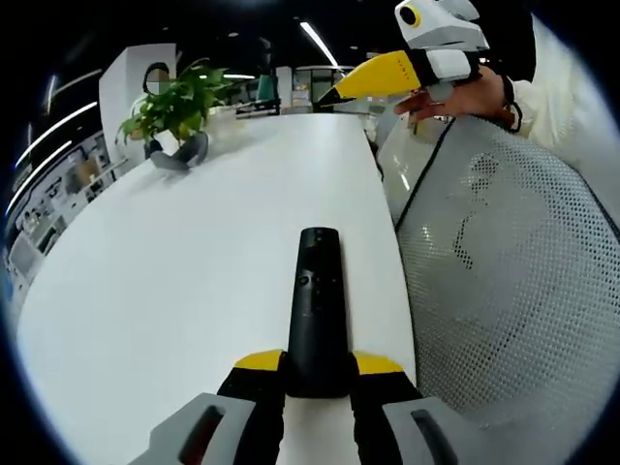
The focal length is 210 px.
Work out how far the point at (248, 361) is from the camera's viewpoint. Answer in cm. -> 8.5 centimetres
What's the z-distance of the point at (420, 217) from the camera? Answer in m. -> 0.203 metres
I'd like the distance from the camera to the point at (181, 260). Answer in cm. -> 19.0 centimetres
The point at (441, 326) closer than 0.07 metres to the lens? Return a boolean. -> false
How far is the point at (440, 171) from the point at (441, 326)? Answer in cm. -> 16.1 centimetres
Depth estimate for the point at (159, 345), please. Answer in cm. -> 11.7 centimetres
